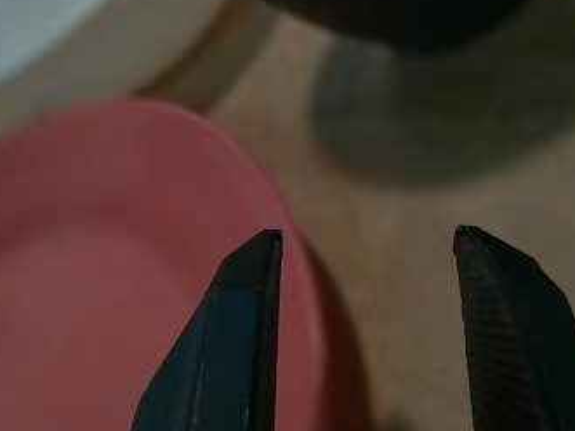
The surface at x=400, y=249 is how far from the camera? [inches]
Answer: 6.3
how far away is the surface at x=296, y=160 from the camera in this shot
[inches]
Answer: 7.8
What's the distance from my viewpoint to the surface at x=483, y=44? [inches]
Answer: 7.0
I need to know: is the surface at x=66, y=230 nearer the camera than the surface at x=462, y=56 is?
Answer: no
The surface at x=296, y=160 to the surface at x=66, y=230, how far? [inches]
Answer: 3.2
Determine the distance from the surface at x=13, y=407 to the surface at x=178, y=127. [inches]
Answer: 3.5
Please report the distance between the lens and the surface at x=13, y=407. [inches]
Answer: 7.9
